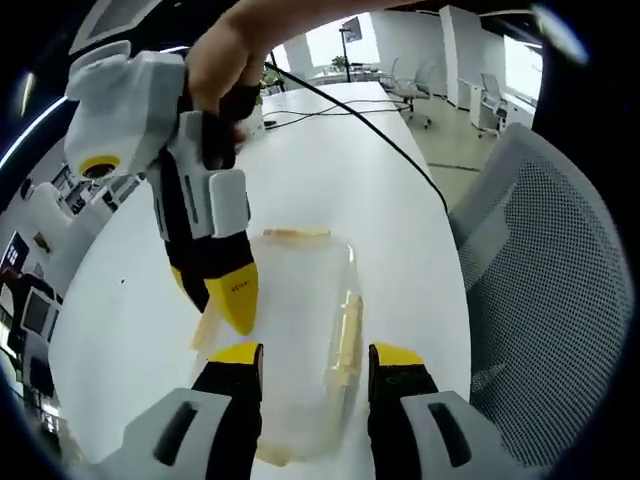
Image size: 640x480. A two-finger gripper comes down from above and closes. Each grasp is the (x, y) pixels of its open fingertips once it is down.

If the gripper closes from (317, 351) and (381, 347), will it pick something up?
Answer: Yes

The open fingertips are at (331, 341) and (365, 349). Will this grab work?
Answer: Yes

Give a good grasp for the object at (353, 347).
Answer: [[318, 345], [381, 348]]

